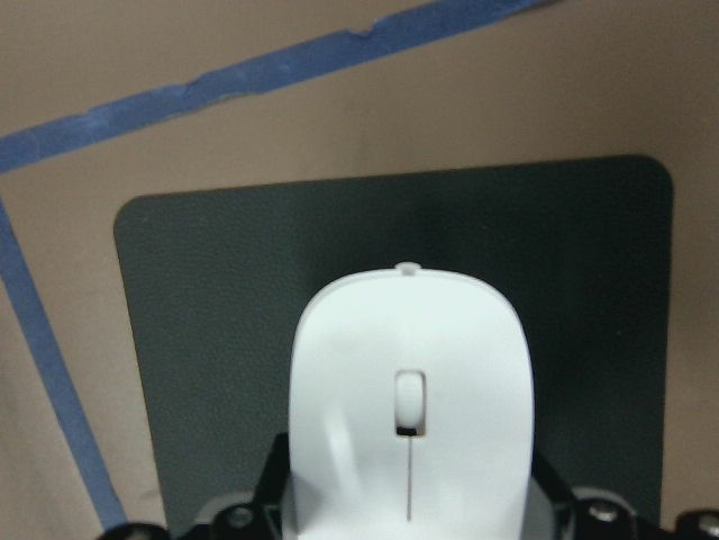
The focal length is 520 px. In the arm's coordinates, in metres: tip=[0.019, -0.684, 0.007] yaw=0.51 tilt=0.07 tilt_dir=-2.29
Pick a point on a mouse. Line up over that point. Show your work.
Mouse: at (412, 396)
Spot straight below the gripper: (400, 458)
Offset right in the image: about 0.003 m
Offset up in the image: about 0.033 m
Image right, in the arm's axes = (cos(yaw), sin(yaw)) = (cos(0.51), sin(0.51)) = (0.873, 0.488)
Image up, in the arm's axes = (-sin(yaw), cos(yaw)) = (-0.488, 0.873)
Move = offset right * image right + offset up * image up = 0.003 * (0.873, 0.488) + 0.033 * (-0.488, 0.873) = (-0.013, 0.030) m
Goal = tip + move = (0.019, -0.684) + (-0.013, 0.030) = (0.006, -0.654) m
Distance to move = sqrt((-0.013)^2 + 0.030^2) = 0.033 m
Lined up before the move (within 0.02 m)? 0.033 >= 0.02, so no
